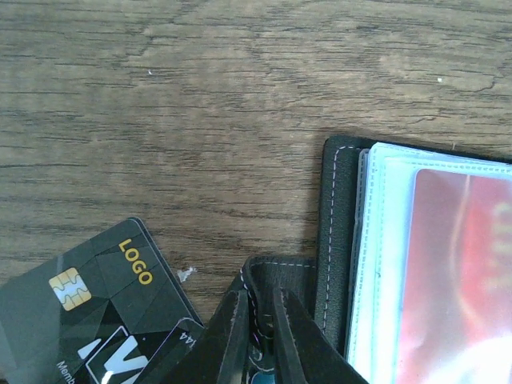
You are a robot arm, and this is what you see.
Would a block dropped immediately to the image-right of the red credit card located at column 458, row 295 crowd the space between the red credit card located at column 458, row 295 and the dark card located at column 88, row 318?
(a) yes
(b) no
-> b
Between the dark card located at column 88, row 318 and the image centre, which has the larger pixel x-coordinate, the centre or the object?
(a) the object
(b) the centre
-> b
